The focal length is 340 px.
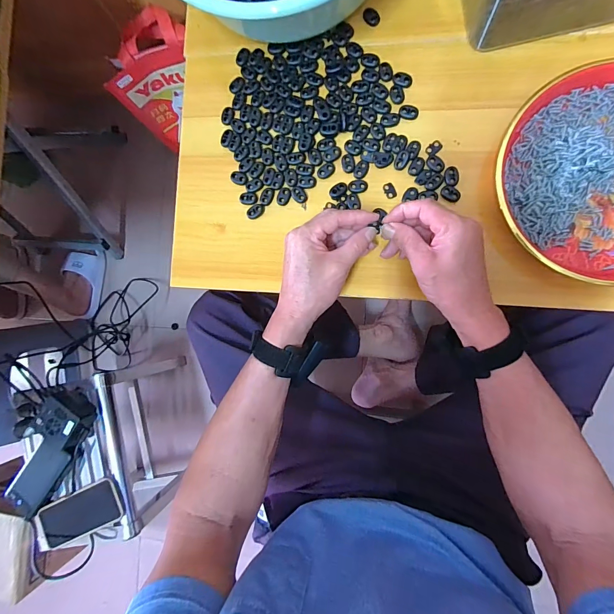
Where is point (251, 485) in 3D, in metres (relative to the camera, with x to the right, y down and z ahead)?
(-0.056, 0.179, 0.336)

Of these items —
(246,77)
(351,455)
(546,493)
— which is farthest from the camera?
(351,455)

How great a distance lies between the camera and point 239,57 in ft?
1.323

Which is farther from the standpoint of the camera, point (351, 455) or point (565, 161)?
point (351, 455)

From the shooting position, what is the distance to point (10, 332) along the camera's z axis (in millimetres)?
720

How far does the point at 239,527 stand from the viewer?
0.330 meters

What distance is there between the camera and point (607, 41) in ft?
1.146

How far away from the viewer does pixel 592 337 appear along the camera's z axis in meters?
0.467

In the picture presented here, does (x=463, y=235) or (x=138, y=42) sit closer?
(x=463, y=235)

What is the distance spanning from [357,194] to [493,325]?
0.667 feet

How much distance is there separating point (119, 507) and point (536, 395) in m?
0.646

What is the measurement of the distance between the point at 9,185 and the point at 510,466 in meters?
1.175

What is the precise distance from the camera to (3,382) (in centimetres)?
65.3

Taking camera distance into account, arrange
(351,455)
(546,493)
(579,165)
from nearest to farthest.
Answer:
(546,493), (579,165), (351,455)

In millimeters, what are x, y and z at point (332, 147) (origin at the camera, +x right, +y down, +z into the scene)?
(30, -187, 394)

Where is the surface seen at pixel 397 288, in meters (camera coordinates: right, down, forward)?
(0.102, -0.020, 0.382)

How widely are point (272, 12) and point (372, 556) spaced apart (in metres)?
0.559

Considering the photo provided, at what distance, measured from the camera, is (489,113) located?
372 millimetres

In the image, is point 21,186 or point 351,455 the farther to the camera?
point 21,186

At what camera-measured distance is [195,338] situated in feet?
1.941

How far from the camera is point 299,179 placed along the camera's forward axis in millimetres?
399

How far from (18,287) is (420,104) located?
2.891 feet

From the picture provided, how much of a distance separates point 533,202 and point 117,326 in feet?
2.946
